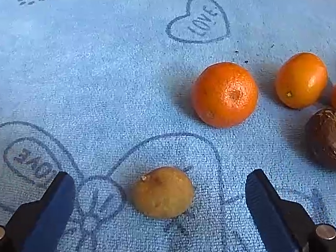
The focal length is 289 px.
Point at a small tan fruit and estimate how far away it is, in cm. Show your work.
Pixel: (163, 193)
Endpoints: (136, 209), (190, 179)
Size in the image = √((190 − 136)² + (209 − 179)²) = 62 px
Real size ≈ 2.9 cm
Depth = focal length × real size / size in the image = 289 × 2.9 / 62 = 13.5 cm
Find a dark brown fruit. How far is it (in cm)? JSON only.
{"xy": [333, 140], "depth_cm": 14.4}
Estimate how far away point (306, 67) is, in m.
0.17
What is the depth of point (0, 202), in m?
0.13
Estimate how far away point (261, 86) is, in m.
0.20
